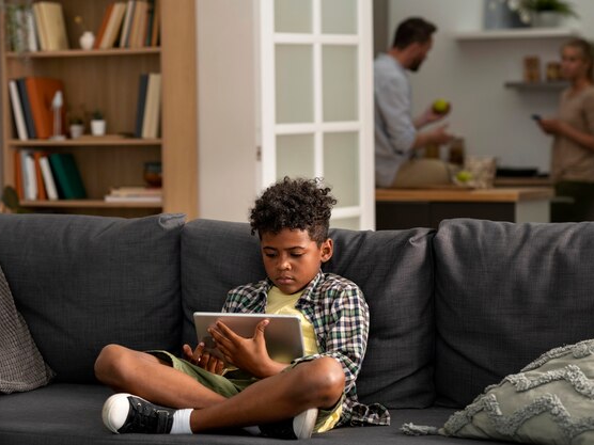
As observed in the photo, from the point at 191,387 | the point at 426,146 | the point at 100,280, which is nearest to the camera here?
the point at 191,387

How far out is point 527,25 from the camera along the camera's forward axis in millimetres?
7851

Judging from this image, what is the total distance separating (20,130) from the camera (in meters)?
5.53

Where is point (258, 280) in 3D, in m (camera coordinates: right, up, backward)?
(-0.10, -0.15, -2.90)

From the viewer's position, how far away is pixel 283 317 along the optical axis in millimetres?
2559

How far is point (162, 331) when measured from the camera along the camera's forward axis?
3.02 meters

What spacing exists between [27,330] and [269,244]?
0.79 meters

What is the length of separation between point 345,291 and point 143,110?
9.56 feet

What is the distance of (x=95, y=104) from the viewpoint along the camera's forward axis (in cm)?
571

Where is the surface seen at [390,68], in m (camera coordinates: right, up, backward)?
(0.49, 0.80, -5.95)

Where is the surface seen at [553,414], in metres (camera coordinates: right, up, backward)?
(0.51, -0.38, -2.25)

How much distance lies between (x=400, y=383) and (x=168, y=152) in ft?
8.85

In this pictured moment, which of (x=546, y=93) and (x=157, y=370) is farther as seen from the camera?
(x=546, y=93)

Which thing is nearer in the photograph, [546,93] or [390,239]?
[390,239]

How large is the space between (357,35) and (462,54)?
10.0ft

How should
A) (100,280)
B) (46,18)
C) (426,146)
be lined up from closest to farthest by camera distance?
(100,280) → (46,18) → (426,146)

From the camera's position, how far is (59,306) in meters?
3.11

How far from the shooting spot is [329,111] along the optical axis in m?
5.17

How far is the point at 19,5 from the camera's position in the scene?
5.46 m

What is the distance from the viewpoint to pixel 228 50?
197 inches

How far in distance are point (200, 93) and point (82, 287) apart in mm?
2178

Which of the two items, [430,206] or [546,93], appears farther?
[546,93]

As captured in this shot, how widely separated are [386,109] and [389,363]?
3277mm
